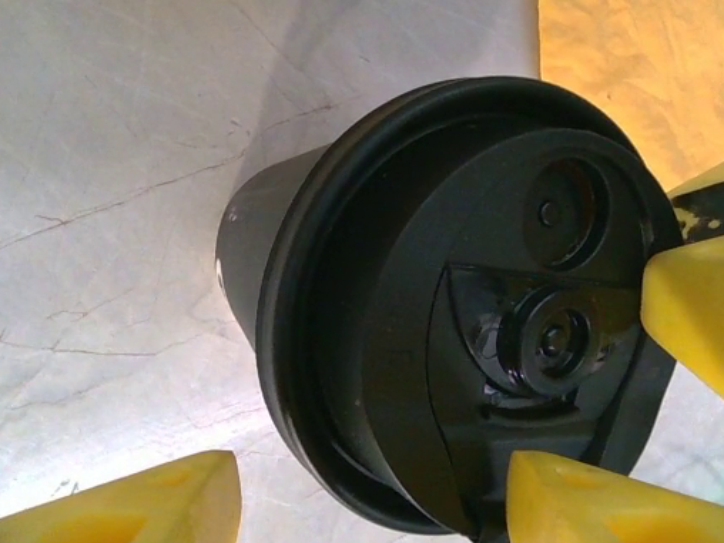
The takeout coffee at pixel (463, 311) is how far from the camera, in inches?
4 inches.

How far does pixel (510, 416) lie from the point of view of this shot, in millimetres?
96 millimetres.

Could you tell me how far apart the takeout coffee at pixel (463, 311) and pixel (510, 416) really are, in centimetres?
2 centimetres.

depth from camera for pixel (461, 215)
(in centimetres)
9 centimetres.

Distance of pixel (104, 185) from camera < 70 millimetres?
No.

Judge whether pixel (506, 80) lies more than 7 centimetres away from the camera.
Yes.

